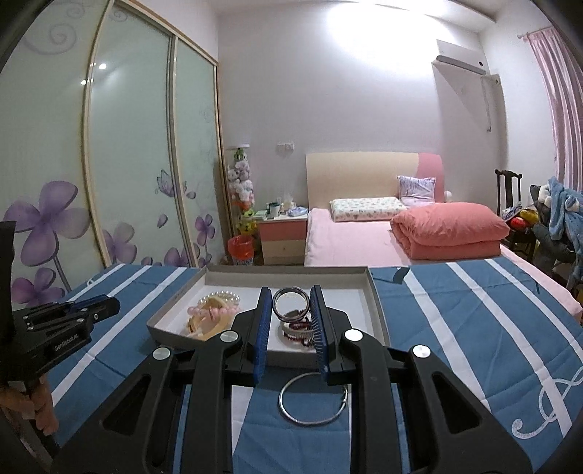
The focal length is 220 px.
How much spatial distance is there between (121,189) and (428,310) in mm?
1381

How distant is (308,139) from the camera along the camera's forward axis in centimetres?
210.7

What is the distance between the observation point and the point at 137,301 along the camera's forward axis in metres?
0.376

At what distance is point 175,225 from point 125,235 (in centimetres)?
50.8

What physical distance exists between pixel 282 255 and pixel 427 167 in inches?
69.01

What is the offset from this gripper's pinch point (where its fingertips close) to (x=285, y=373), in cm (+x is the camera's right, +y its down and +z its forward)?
(-0.8, 12.2, 9.6)

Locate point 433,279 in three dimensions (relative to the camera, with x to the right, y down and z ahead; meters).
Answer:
(0.281, 0.085, 0.375)

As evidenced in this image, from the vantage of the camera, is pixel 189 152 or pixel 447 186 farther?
pixel 447 186

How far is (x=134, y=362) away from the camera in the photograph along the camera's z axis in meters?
0.223

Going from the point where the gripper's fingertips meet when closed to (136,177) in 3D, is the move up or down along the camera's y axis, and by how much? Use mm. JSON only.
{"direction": "up", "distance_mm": 392}

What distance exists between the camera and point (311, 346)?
0.263 meters

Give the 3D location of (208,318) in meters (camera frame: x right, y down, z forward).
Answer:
(-0.113, 0.112, 0.281)

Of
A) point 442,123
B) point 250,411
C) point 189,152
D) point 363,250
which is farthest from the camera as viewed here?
point 442,123

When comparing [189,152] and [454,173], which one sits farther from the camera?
[454,173]

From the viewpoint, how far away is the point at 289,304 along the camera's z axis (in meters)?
0.362

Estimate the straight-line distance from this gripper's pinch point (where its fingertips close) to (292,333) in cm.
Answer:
17.4

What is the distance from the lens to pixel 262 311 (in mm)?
92

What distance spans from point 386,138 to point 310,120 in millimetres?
792

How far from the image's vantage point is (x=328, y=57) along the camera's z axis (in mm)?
1794

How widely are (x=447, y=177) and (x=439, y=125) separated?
586mm

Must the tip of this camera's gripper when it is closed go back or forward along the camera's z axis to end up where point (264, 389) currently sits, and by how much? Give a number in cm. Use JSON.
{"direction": "forward", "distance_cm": 7.5}

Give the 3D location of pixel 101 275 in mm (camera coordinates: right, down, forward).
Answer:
(-579, 117, 494)

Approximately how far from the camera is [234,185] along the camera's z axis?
2.122 metres

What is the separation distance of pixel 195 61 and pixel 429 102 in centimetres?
243.6

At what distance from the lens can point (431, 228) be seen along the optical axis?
100.9 centimetres

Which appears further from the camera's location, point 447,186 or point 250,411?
point 447,186

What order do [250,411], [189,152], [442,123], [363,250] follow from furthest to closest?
[442,123]
[189,152]
[363,250]
[250,411]
